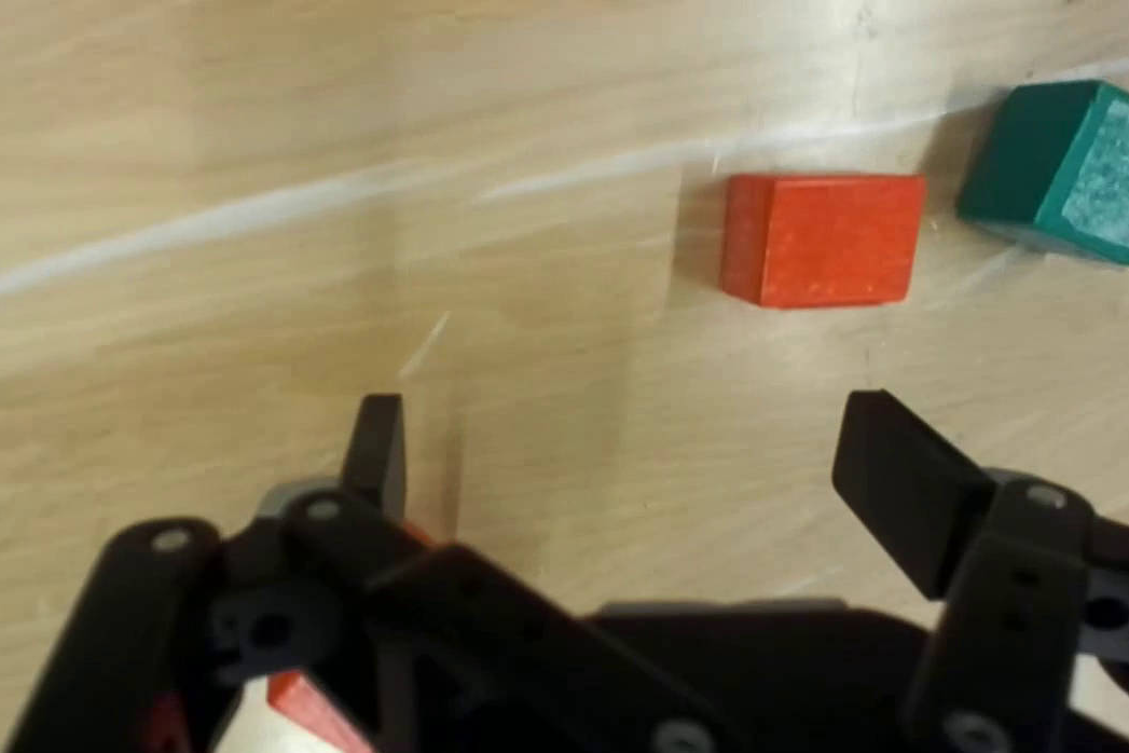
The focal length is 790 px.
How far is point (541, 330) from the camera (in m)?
0.19
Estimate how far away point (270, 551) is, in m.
0.11
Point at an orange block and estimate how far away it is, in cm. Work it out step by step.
Location: (822, 230)
Opposite edges: (822, 306), (823, 176)
Size in the image = sqrt((823 - 822)**2 + (306 - 176)**2) = 130 px
Actual size ~ 2.7 cm
Depth = focal length * actual size / size in the image = 790 * 2.7 / 130 = 16.4 cm
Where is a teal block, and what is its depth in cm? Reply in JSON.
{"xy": [1075, 179], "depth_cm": 17.4}
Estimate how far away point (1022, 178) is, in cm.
18.0
